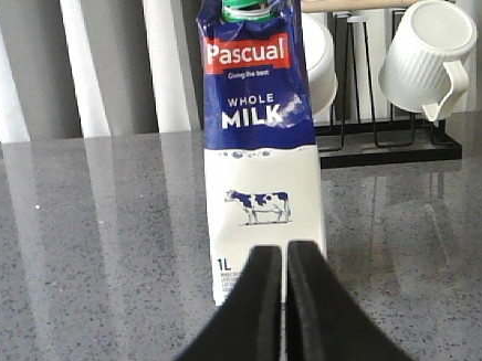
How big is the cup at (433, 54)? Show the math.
Real size ~ 11.7 cm
Edges: (409, 110), (455, 5)
Size in the image = sqrt((455 - 409)**2 + (110 - 5)**2) = 115 px
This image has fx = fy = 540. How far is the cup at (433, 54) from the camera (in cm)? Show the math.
Depth = focal length * real size / size in the image = 540 * 11.7 / 115 = 54.9 cm
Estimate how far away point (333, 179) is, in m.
0.571
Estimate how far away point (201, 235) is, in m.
0.469
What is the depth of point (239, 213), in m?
0.317
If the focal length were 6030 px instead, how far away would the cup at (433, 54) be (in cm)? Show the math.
Depth = focal length * real size / size in the image = 6030 * 11.7 / 115 = 613.5 cm
